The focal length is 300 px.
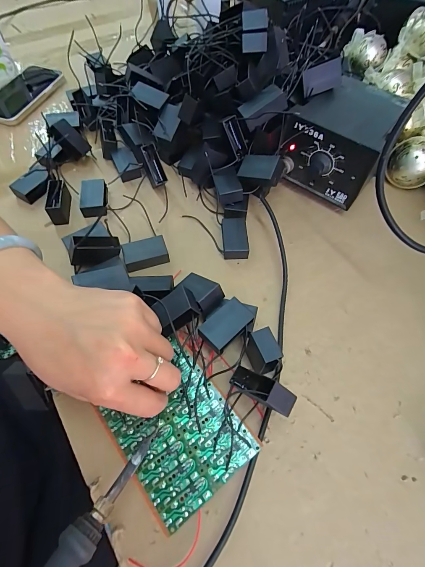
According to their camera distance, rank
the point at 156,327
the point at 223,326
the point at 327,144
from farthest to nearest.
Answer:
the point at 327,144 > the point at 223,326 > the point at 156,327

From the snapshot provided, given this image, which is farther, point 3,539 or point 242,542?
point 3,539

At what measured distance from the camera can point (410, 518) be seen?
23.2 cm

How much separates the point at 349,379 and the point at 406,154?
29.3 centimetres

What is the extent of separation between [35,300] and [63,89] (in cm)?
49.2

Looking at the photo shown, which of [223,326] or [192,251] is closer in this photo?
[223,326]

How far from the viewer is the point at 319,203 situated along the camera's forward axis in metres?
0.395

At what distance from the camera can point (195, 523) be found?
0.230 meters

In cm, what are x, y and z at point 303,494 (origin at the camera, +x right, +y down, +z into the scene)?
(7.3, 16.9, 23.8)

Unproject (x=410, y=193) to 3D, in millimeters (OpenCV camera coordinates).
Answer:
(268, -121, 402)

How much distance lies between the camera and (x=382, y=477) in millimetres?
247

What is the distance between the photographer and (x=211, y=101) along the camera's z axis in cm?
37.9

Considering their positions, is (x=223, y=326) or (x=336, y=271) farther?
(x=336, y=271)

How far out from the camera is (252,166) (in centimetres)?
34.8

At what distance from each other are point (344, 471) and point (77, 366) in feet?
0.756

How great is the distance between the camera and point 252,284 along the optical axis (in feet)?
1.087

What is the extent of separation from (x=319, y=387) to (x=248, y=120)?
292 mm

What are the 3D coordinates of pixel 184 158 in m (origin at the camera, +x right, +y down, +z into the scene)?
(-0.037, -0.169, 0.404)

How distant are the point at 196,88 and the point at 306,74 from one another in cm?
13.4

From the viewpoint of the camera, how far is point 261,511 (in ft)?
0.761

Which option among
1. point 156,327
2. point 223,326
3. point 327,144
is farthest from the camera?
point 327,144

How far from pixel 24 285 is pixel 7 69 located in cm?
50.7

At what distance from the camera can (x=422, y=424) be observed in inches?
10.48
